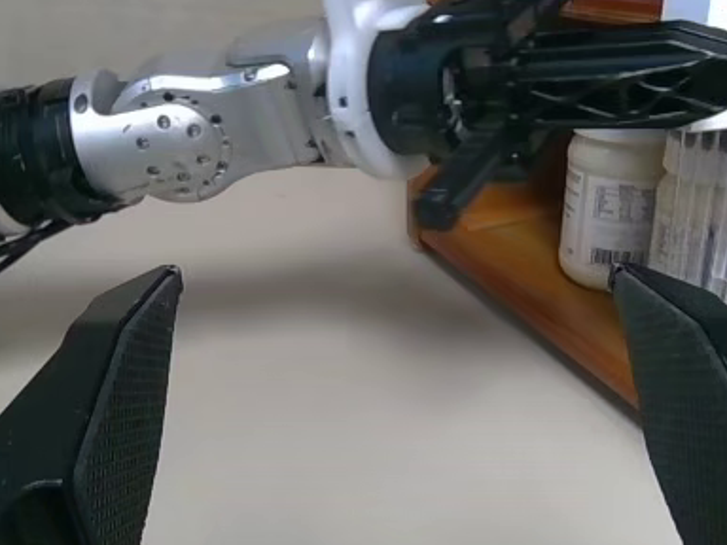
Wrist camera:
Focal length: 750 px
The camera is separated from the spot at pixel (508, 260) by 38.7 cm.
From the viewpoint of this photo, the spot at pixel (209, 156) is 28.6 cm away.
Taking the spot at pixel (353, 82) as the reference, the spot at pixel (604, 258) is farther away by 9.4 cm.
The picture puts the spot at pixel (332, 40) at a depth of 24.5 cm.
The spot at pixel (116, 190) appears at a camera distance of 29.9 cm.
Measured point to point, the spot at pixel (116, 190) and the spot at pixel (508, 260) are 19.8 cm apart.
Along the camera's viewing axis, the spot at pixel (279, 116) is 27.3 cm out.
